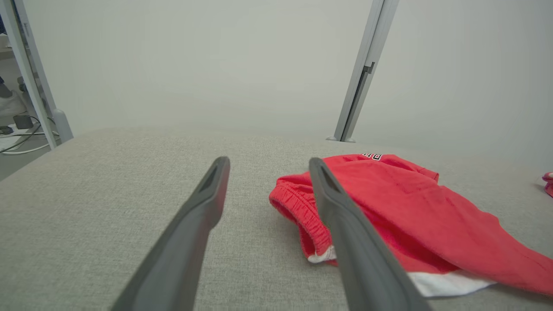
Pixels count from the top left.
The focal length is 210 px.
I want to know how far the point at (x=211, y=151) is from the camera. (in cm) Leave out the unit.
35.1
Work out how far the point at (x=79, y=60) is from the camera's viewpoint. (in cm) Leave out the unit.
60.7
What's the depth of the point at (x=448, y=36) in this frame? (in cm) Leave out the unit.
59.5
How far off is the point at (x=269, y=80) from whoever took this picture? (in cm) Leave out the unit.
65.4
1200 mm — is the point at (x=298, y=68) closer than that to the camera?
yep
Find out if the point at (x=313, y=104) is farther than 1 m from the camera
nope
